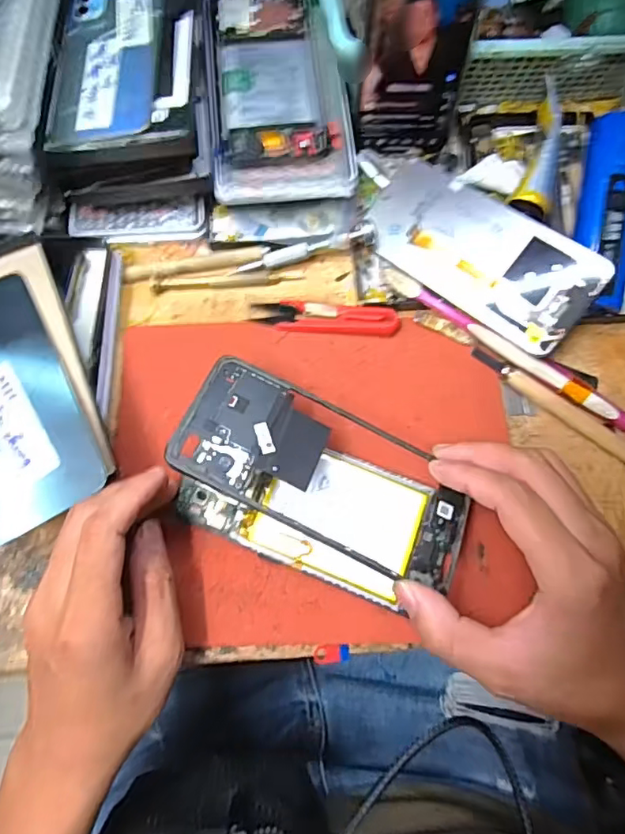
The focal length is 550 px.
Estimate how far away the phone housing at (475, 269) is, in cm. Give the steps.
Edges: (375, 199), (584, 315)
True span ≈ 16.4 cm
Span in pixels = √((584 − 375)² + (315 − 199)²) = 239 px
Depth = focal length × true span / span in pixels = 550 × 16.4 / 239 = 37.7 cm
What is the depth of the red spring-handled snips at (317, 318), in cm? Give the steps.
Edges: (252, 313), (400, 322)
True span ≈ 10.3 cm
Span in pixels = √((400 − 252)² + (322 − 313)²) = 148 px
Depth = focal length × true span / span in pixels = 550 × 10.3 / 148 = 38.3 cm
